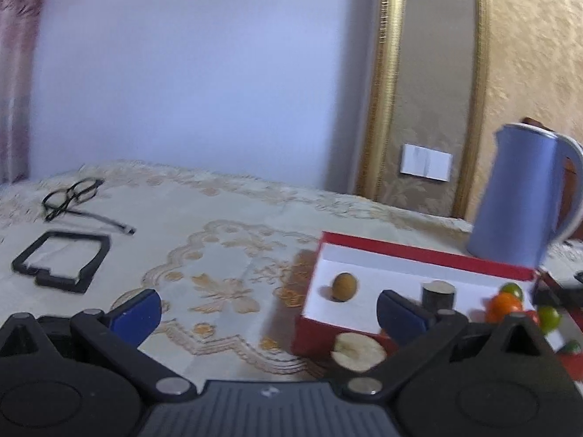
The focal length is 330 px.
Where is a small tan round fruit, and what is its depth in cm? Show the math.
Position in the image: (345, 282)
Edges: (344, 272), (344, 301)
Apparent size = 301 - 272 = 29 px
Physical size ≈ 2.7 cm
Distance from the camera = focal length × physical size / apparent size = 330 × 2.7 / 29 = 30.7 cm
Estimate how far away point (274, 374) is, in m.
0.20
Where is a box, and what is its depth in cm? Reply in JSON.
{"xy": [379, 266], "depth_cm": 36.5}
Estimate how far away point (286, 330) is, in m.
0.24
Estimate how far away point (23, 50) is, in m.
0.86
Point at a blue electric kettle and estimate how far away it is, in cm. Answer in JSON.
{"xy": [519, 209], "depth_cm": 38.5}
